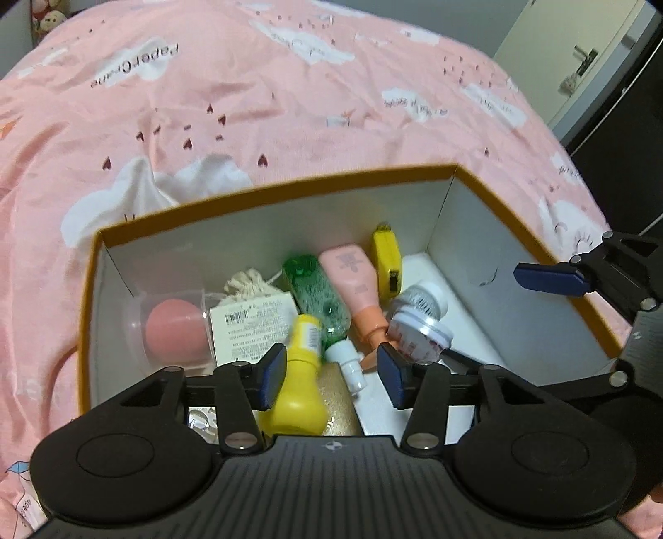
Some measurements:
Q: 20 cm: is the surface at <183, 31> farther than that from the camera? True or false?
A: True.
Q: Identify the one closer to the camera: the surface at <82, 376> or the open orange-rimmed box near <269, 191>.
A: The surface at <82, 376>.
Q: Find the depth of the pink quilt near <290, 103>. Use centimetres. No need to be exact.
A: 39 cm.
